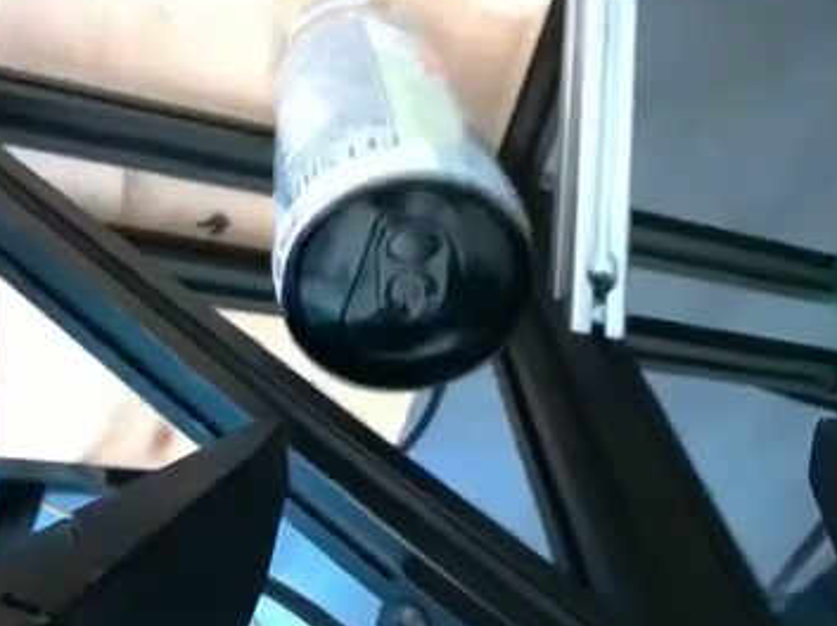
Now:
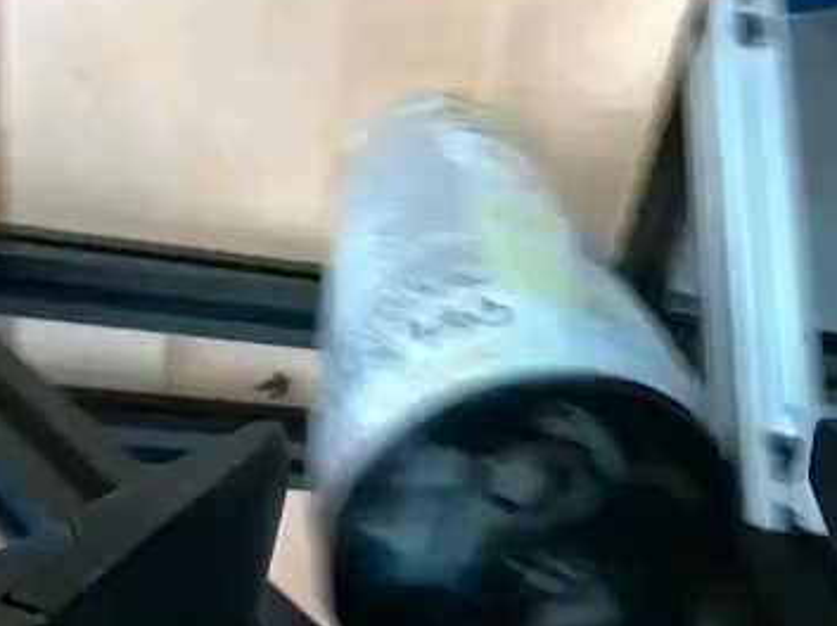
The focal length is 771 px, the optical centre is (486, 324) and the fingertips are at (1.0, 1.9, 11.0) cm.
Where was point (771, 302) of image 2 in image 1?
[606, 179]
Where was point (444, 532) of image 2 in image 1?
[355, 272]
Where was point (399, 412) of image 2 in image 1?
[334, 194]
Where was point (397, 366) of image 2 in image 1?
[333, 169]
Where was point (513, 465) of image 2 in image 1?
[402, 235]
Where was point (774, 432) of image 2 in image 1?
[597, 270]
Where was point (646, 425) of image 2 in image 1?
[486, 223]
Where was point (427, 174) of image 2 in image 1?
[356, 52]
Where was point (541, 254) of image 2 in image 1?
[436, 120]
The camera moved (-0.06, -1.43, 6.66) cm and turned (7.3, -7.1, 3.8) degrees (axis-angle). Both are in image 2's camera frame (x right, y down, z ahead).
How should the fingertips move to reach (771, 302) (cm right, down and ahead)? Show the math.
Same point in image 1: (606, 179)
Lens distortion: small
With the camera's turn undone = (606, 179) rotated by (-7.3, 7.1, -3.8) degrees = (697, 266)
Disparity in x = 697 - 771 = -74 px
Pixels from centre = 697 - 486 = 211 px
Depth = (focal length * move right - pixels from centre * move ahead) / disparity = (771 * (-0.06) - 211 * 6.66) / (-74) = (-46.26 - 1405.26) / (-74) = -1451.52 / (-74) = 19.6 cm
Right of the camera = (x - centre x) * depth / focal length = (771 - 486) * 19.6 / 771 = 7.2 cm
Down from the camera = (y - centre y) * depth / focal length = (302 - 324) * 19.6 / 771 = -0.6 cm
Offset = (right, down, depth) - fingertips = (7.2, -0.6, 19.6) - (1.0, 1.9, 11.0) = (6.2, -2.5, 8.6) cm
Is that point where the fingertips would close? no
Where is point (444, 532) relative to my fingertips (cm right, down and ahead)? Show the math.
Same point in image 1: (355, 272)
Lens distortion: small
With the camera's turn undone = (355, 272) rotated by (-7.3, 7.1, -3.8) degrees = (452, 376)
Disparity in y = 376 - 532 = -156 px
Pixels from centre = 376 - 324 = 52 px
Depth = (focal length * move down - pixels from centre * move ahead) / disparity = (771 * (-1.43) - 52 * 6.66) / (-156) = (-1102.53 - 346.32) / (-156) = -1448.85 / (-156) = 9.3 cm
Right of the camera = (x - centre x) * depth / focal length = (444 - 486) * 9.3 / 771 = -0.5 cm
Down from the camera = (y - centre y) * depth / focal length = (532 - 324) * 9.3 / 771 = 2.5 cm
Offset = (right, down, depth) - fingertips = (-0.5, 2.5, 9.3) - (1.0, 1.9, 11.0) = (-1.5, 0.6, -1.7) cm
Is that point where the fingertips would close? yes
